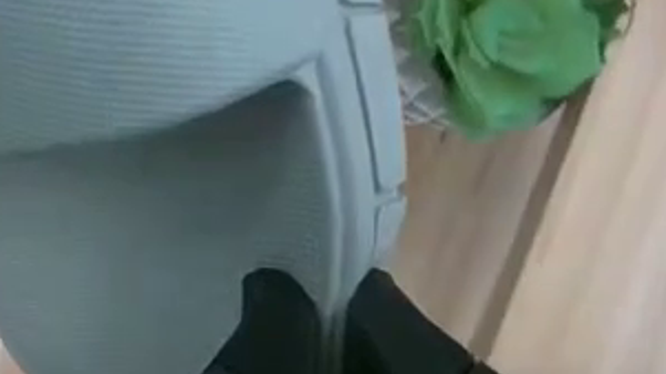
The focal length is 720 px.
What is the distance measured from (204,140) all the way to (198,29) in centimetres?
2.7

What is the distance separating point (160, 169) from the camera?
0.363 ft

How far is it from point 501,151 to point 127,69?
38.9 cm

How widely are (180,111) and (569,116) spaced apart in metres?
0.294

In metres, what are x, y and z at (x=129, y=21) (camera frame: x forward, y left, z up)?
(0.079, 0.023, 0.019)

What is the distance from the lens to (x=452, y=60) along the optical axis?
29.7cm

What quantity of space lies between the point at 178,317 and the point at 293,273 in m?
0.026

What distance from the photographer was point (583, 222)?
35.3 centimetres

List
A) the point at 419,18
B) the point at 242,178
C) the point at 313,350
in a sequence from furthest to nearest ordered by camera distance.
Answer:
the point at 419,18, the point at 242,178, the point at 313,350

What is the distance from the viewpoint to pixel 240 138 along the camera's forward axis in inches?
4.03

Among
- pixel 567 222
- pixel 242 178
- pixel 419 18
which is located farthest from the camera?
pixel 567 222

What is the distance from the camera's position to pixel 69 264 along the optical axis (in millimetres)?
121

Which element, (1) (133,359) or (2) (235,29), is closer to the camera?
(2) (235,29)

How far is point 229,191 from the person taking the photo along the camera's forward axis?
0.349ft

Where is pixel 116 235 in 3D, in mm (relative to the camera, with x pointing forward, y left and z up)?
(117, 36, -8)

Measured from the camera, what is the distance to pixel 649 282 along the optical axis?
1.273 feet

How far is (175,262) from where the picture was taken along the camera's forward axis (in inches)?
4.52

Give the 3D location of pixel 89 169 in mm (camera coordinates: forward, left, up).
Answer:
(114, 40, 3)

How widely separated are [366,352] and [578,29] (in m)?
0.269

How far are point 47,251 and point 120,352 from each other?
2.2cm

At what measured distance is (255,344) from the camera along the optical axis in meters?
0.079

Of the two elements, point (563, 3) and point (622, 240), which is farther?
point (622, 240)

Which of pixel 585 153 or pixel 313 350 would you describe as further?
pixel 585 153
